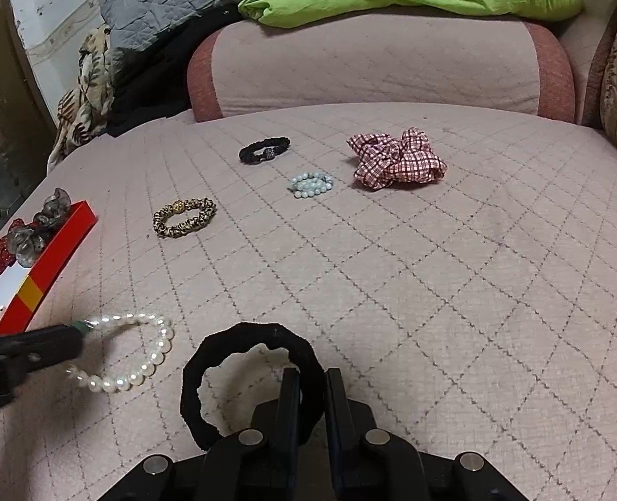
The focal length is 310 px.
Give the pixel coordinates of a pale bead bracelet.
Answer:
(310,183)

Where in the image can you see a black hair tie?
(242,347)

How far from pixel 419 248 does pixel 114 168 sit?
0.544m

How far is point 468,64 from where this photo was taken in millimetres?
413

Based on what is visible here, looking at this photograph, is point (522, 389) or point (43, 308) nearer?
point (522, 389)

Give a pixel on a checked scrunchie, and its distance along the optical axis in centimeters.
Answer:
(394,158), 25.0 centimeters

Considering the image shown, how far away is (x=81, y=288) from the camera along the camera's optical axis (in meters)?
0.230

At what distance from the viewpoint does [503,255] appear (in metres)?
0.179

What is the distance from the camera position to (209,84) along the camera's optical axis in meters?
0.556

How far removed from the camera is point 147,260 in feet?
0.791

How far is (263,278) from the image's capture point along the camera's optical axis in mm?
201

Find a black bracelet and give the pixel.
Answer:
(265, 149)

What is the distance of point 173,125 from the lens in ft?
1.984

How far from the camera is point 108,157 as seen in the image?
54.3 centimetres

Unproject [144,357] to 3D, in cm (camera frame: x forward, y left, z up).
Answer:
(16.4, 10.3, -6.3)

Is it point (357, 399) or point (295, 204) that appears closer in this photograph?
point (357, 399)

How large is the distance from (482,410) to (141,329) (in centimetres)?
20.9

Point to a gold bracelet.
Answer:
(185,216)

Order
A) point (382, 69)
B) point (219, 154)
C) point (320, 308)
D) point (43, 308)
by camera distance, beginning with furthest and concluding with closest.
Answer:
point (382, 69) > point (219, 154) > point (43, 308) > point (320, 308)

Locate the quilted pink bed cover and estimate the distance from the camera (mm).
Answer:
[413, 261], 190 mm

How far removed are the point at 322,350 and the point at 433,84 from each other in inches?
19.98

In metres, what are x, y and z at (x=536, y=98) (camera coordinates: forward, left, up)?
(0.397, -0.407, 0.298)

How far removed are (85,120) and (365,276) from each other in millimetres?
950
